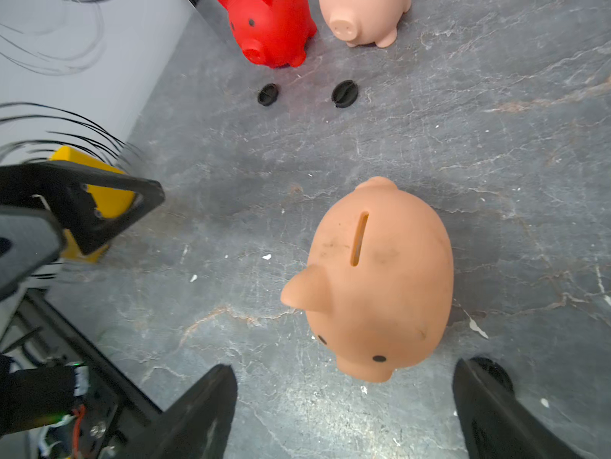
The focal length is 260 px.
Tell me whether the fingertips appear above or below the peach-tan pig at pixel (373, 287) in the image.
below

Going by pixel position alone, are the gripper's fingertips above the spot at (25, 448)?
yes

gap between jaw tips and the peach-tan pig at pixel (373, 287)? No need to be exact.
around 0.05 m

